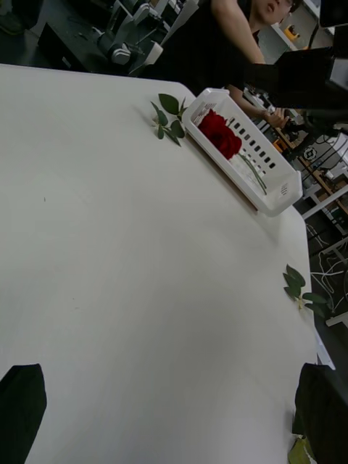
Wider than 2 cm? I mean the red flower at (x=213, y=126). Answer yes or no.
yes
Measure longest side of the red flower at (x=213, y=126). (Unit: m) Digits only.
0.137
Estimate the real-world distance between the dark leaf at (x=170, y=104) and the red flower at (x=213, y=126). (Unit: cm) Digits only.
13.6
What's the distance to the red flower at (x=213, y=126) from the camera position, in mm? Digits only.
768
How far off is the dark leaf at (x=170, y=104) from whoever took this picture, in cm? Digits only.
78.0
